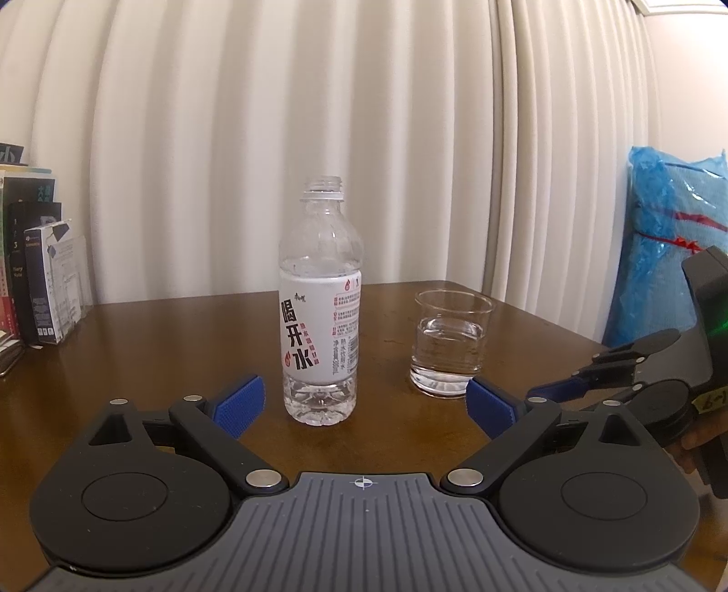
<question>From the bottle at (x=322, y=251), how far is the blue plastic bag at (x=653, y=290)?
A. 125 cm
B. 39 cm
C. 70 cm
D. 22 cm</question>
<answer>A</answer>
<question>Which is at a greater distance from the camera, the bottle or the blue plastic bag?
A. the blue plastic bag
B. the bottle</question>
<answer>A</answer>
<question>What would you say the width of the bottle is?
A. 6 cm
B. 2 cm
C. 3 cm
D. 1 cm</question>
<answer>A</answer>
